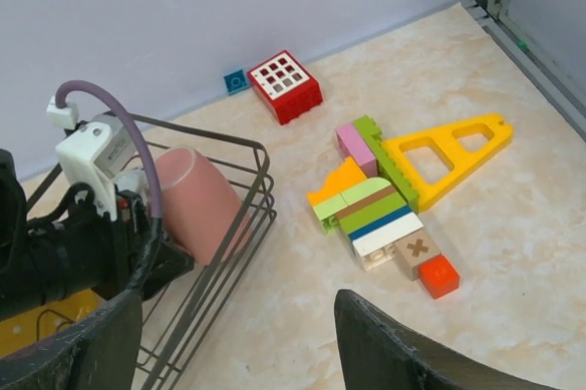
- Panning which way, left or right, would bring the pink mug at (201, 198) through the centre of the view before it exits?
[1] left [2] right
- 1
- In the camera's view, would moving the gripper a little to the left bring it sideways nearer to the pink mug at (201, 198)?
[1] no [2] yes
- 2
- Panning which way, right or left, would carry the dish rack at (166, 315) out of view before it ever reaches the centre?
[1] left [2] right
- 2
